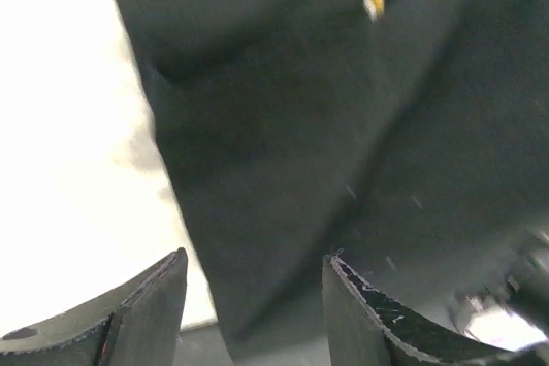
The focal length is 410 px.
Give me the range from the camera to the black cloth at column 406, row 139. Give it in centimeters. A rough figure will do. 29 cm
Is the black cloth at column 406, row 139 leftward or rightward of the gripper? Right
